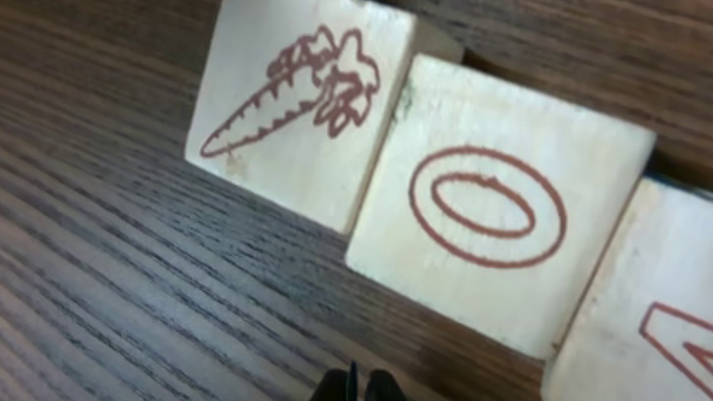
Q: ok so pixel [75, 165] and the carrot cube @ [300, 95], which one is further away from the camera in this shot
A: Pixel [75, 165].
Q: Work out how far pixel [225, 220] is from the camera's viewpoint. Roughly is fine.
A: 12 cm.
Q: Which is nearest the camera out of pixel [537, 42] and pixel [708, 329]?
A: Pixel [708, 329].
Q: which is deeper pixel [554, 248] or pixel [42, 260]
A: Pixel [42, 260].
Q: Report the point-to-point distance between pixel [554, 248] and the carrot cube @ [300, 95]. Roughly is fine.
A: 4 cm.
